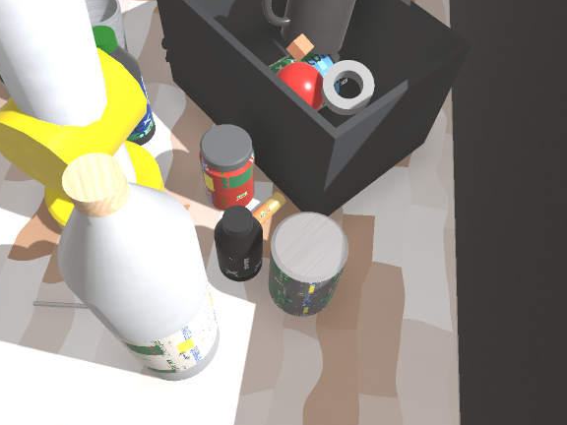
the bottle at (138, 268) z distance from camera - 28.5 cm.
more remote of the jar at (227, 166) and the spot at (218, 120) - The spot at (218, 120).
the jar at (227, 166) ↔ the bottle at (138, 268) distance - 24.5 cm.
3D dist the spot at (180, 67) to the spot at (276, 47) - 16.3 cm.
the spot at (223, 268) ↔ the spot at (459, 209) distance - 74.9 cm.
measured distance the spot at (261, 304) to the spot at (218, 120) - 25.5 cm.
